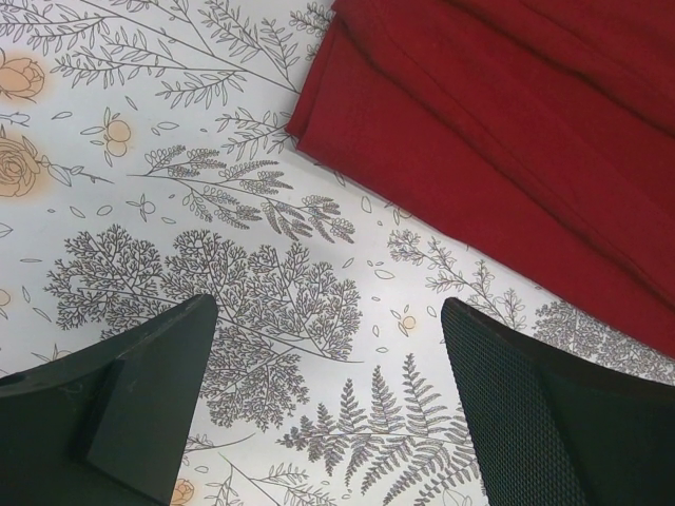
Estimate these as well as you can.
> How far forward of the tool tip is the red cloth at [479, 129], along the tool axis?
102 mm.
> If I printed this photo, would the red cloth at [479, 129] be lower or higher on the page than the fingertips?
Higher.
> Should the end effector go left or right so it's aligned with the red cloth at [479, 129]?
Right.
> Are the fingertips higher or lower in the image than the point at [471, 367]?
Higher.
